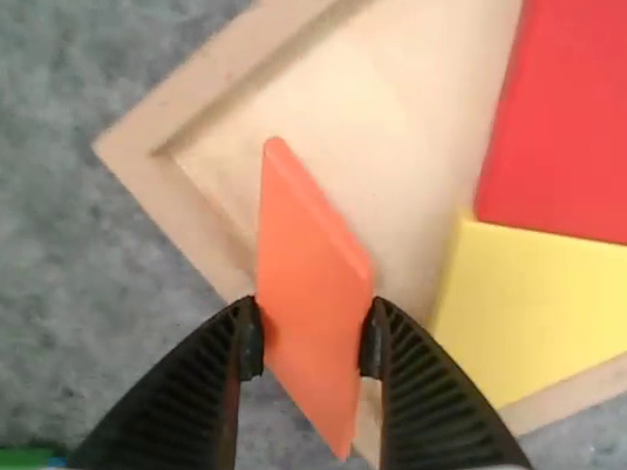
farther target (point (144,246), the red triangle at (593,92)):
point (144,246)
depth reading for the yellow triangle at (563,302):
119 mm
camera range to point (304,211):
115 mm
closer one (point (338,102), point (84,277)):
point (338,102)
point (524,230) distance from lens:
114 mm
